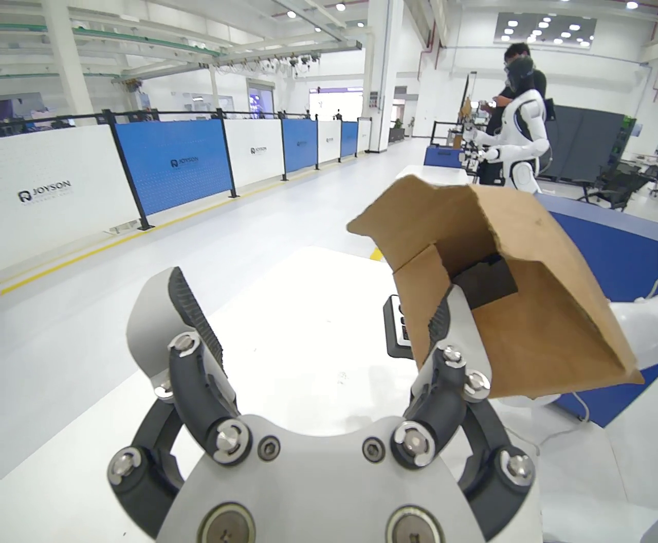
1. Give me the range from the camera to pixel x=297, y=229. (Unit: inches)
Roughly 106.5 inches.
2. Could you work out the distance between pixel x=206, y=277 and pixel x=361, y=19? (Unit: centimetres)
Just about 777.7 centimetres.
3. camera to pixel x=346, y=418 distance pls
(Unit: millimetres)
About 350 millimetres.
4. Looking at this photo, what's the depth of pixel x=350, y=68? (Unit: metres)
6.168 metres or so.
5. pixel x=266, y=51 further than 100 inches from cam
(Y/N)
Y
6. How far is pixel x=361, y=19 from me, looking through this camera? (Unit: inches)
The camera is 226.1 inches from pixel x=361, y=19.
